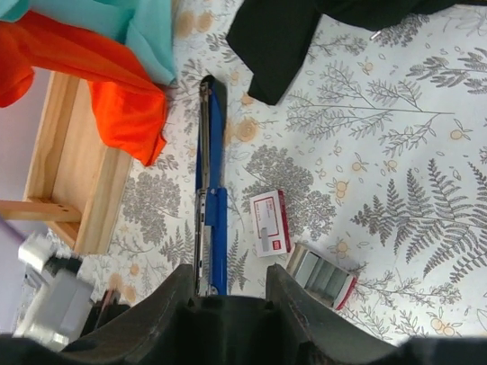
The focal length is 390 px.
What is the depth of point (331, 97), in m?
0.395
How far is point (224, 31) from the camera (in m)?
0.494
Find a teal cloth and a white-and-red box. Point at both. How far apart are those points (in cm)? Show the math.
Teal cloth: pixel (132, 22), depth ≈ 53.0 cm
White-and-red box: pixel (267, 202), depth ≈ 42.5 cm
Offset across the image ≈ 30.7 cm
Depth offset = 53.0 - 42.5 = 10.5 cm
Distance = √(offset across the image² + depth offset²) = √(30.7² + 10.5²) = 32.4 cm
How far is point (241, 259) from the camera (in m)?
0.459
